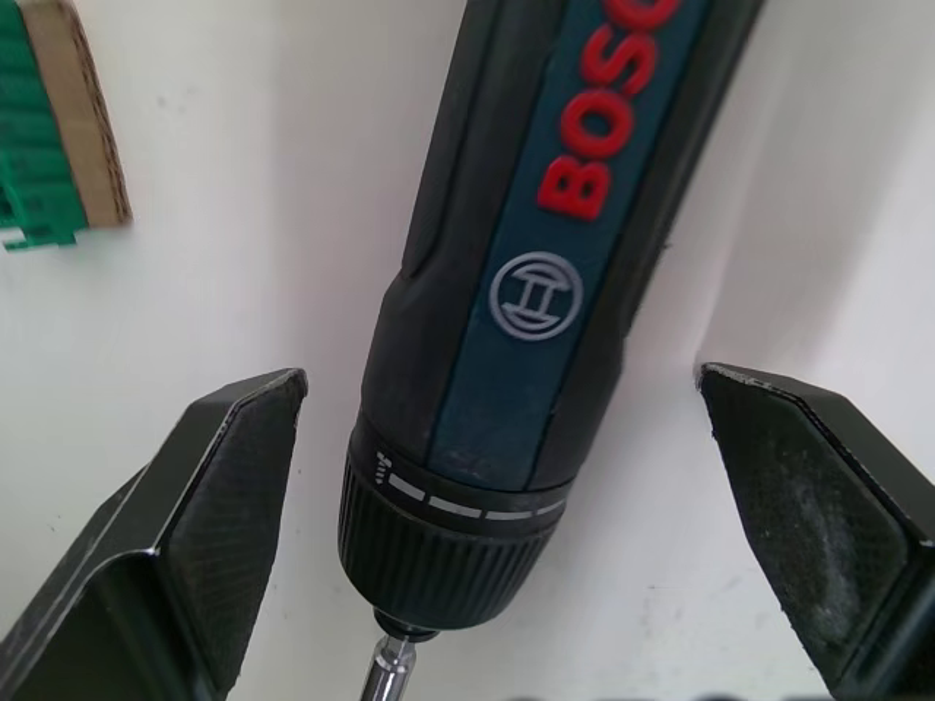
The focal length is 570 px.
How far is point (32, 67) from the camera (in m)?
0.114
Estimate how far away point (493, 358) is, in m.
0.080
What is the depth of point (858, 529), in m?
0.064
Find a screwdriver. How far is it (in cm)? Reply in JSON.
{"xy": [579, 105], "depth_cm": 6.8}
